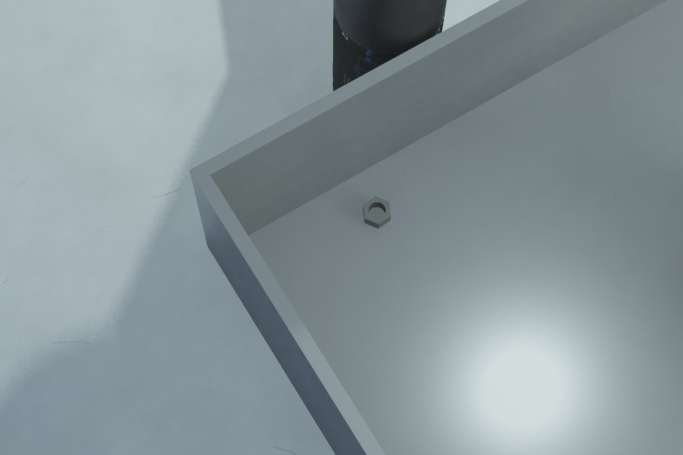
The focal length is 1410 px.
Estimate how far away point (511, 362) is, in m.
0.837
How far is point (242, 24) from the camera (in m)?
0.918
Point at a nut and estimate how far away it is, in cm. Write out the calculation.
Pixel: (378, 204)
Endpoints: (376, 197), (376, 227)
Span in pixels = 227 - 197 = 30 px
Actual span ~ 1.9 cm
Depth = focal length * actual span / span in pixels = 1410 * 1.9 / 30 = 89.3 cm
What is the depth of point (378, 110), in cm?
80.7
